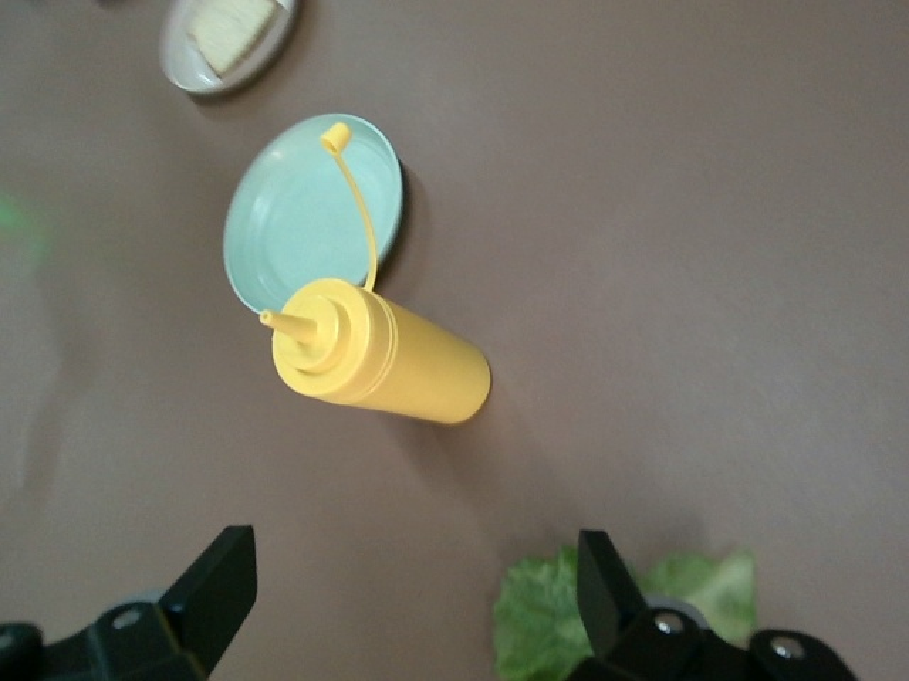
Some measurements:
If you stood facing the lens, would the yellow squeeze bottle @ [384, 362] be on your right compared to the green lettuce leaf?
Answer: yes
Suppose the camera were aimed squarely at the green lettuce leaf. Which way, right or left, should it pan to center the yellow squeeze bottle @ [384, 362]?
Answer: left
